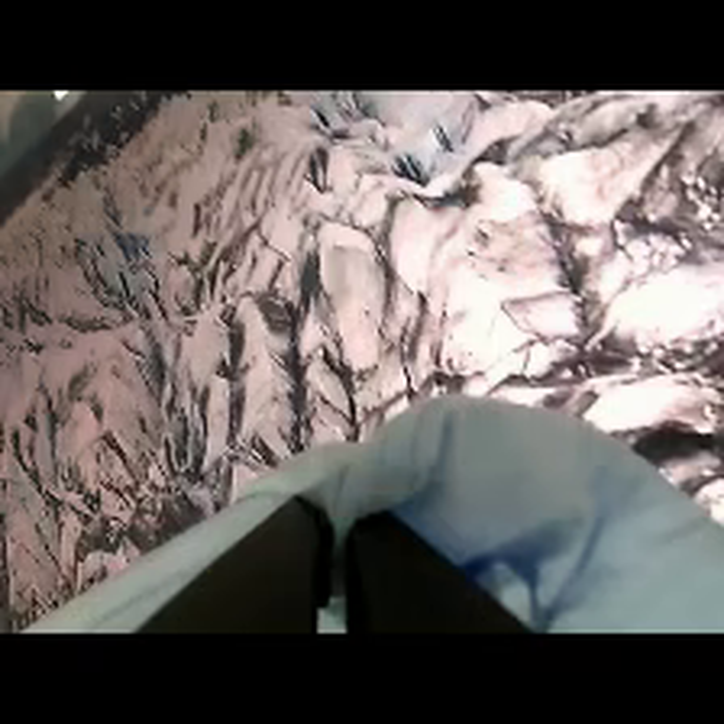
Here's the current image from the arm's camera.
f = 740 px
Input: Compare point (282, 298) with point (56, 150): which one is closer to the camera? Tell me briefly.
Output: Point (282, 298), it seems.
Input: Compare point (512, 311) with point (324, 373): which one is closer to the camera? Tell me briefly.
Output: Point (512, 311), it seems.
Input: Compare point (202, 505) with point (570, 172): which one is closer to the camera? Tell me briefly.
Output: Point (570, 172), it seems.
